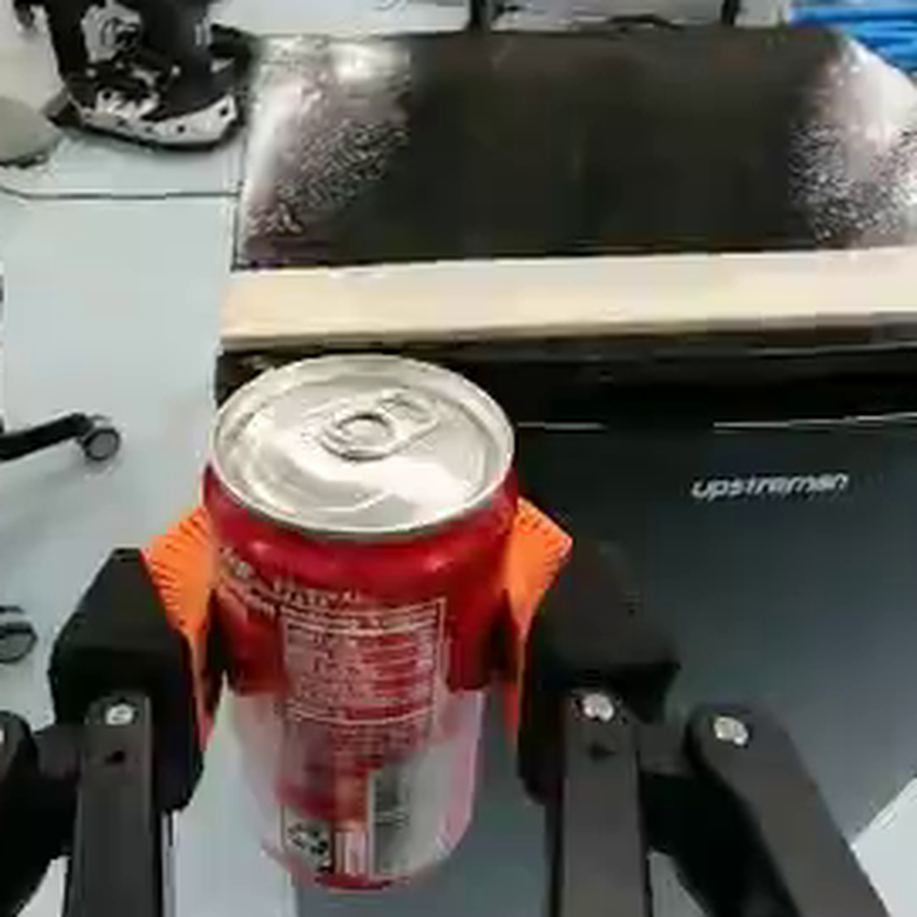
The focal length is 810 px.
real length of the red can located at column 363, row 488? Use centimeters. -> About 11.9 centimeters
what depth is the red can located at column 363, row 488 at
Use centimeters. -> About 14.3 centimeters
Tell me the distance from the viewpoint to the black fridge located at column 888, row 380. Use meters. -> About 0.342 meters
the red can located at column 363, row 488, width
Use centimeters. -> About 5.1 centimeters
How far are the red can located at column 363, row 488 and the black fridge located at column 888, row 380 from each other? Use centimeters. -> About 30.0 centimeters
